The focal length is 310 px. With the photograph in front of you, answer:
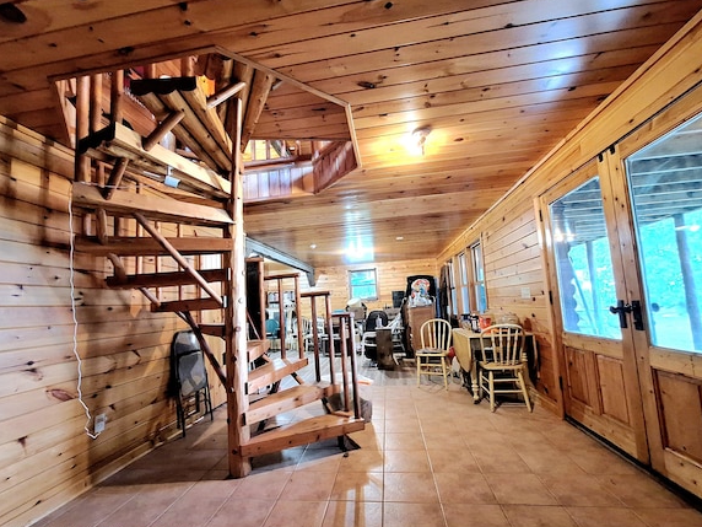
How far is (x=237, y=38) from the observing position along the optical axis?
4.56 feet

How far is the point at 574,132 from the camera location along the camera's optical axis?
2299 mm

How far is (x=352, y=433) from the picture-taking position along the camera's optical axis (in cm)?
240

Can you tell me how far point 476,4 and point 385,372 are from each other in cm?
450

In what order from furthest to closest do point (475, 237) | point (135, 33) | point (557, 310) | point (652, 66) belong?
point (475, 237) → point (557, 310) → point (652, 66) → point (135, 33)

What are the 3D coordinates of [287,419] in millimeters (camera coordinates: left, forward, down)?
(617, 3021, 1527)

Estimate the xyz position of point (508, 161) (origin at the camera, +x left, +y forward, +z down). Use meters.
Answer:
(-1.43, 2.84, -0.92)

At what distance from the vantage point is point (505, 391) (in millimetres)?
2995

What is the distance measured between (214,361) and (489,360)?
8.83 feet

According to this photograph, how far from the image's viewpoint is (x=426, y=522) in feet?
4.87

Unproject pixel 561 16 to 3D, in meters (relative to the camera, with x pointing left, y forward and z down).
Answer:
(-0.91, 1.36, -1.07)

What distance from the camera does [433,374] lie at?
13.4 ft

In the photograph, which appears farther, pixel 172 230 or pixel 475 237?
pixel 475 237

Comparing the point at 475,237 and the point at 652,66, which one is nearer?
the point at 652,66

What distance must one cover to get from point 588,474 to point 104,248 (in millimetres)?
3237

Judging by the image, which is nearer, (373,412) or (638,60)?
(638,60)

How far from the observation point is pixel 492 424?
8.67 feet

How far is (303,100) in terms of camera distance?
1.99 metres

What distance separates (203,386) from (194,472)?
3.25 ft

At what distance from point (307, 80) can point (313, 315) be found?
2.06m

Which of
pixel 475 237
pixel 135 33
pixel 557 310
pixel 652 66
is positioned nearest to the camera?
pixel 135 33

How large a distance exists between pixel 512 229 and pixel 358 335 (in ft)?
18.1

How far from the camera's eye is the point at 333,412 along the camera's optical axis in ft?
8.98
